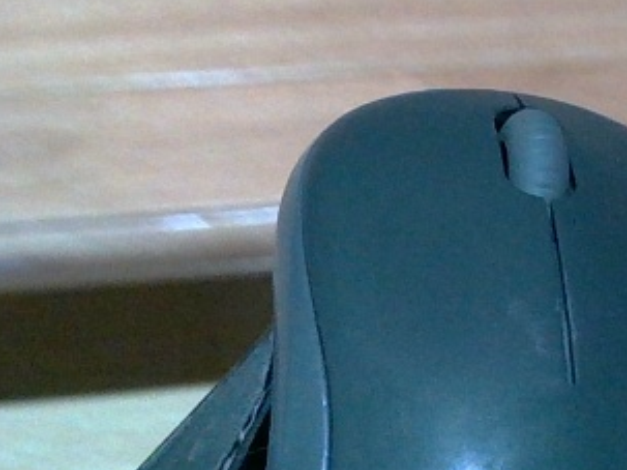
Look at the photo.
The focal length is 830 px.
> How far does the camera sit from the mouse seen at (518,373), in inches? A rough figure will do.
around 3 inches
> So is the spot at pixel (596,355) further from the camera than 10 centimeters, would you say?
no
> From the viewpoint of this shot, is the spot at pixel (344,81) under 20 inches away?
yes
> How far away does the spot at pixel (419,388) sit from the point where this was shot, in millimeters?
around 75 millimeters
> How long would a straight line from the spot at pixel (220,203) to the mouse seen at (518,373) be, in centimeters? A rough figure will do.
around 12 centimeters
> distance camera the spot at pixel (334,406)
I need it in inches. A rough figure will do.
around 3 inches
